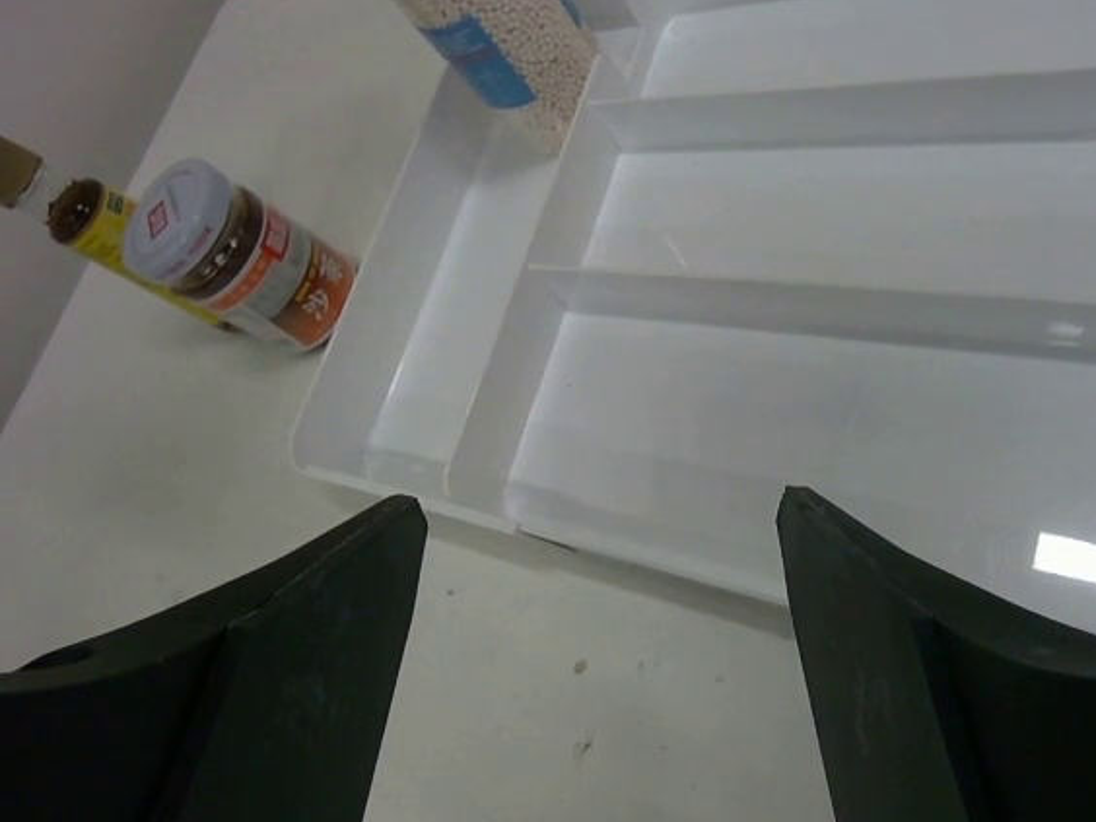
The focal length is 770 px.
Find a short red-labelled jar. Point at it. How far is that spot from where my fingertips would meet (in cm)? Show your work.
Where the fingertips would meet: at (599, 508), depth ≈ 14.9 cm
Short red-labelled jar: at (205, 238), depth ≈ 34.1 cm
Forward = object depth - fingertip depth = 34.1 - 14.9 = 19.2 cm
Right of the fingertips ≈ -18.4 cm
Down from the fingertips ≈ -9.6 cm
Total distance = √(forward² + right² + down²) = √(19.2² + (-18.4)² + (-9.6)²) = 28.3 cm
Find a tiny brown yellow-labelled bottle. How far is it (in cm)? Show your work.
Pixel: (84, 216)
Opposite edges: (95, 260), (128, 199)
Apparent size = √((128 - 95)² + (260 - 199)²) = 69 px
Real size ≈ 3.5 cm
Distance = focal length × real size / apparent size = 770 × 3.5 / 69 = 39.1 cm
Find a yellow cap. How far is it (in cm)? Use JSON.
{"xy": [20, 164], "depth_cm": 34.7}
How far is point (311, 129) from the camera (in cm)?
50.0
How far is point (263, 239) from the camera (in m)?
0.36
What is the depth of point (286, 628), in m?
0.09
